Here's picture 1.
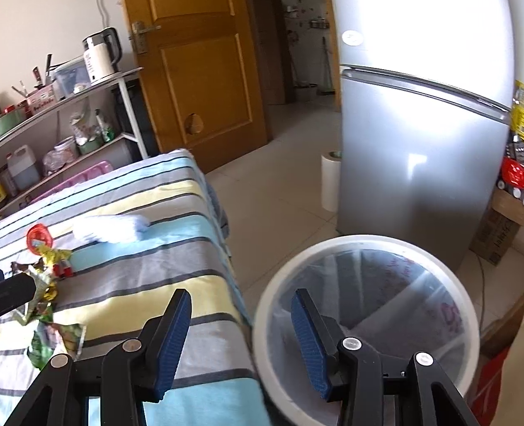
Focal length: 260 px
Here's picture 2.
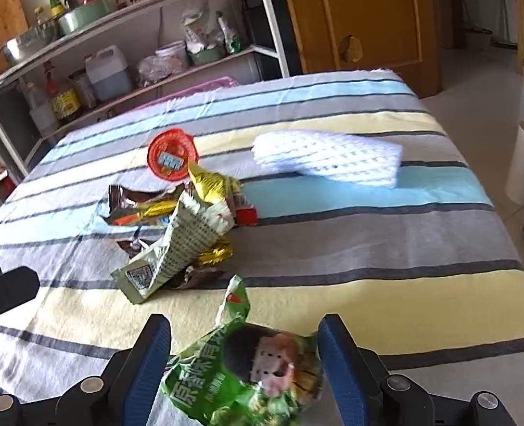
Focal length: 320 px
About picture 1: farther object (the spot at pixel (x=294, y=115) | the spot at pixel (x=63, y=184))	The spot at pixel (x=294, y=115)
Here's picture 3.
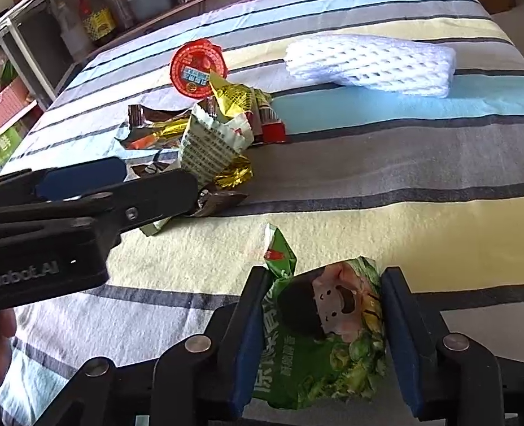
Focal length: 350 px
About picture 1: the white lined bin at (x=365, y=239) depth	11.7 inches
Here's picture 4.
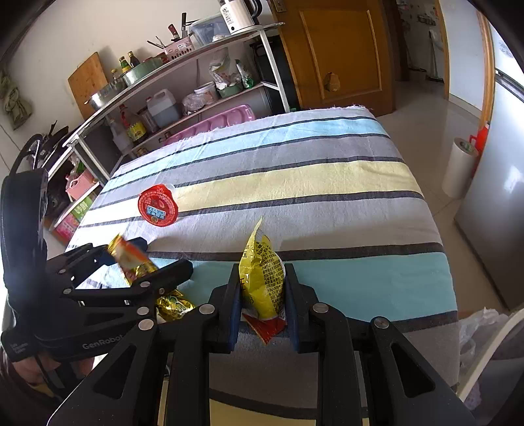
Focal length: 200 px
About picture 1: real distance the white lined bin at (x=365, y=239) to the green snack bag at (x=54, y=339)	13.5 inches
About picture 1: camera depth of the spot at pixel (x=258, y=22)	87.4 inches
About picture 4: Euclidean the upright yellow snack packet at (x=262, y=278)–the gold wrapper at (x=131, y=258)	4.6 inches
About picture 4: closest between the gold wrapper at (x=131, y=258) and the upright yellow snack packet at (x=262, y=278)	The upright yellow snack packet
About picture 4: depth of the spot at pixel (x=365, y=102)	40.5 inches
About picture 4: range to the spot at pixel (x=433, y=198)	24.8 inches
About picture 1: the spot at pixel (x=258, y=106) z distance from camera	63.2 inches
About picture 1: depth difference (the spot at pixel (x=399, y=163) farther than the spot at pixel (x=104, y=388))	22.3 inches
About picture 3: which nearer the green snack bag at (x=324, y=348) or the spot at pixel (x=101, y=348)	The green snack bag at (x=324, y=348)
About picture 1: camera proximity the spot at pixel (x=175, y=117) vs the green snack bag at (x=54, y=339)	The green snack bag at (x=54, y=339)
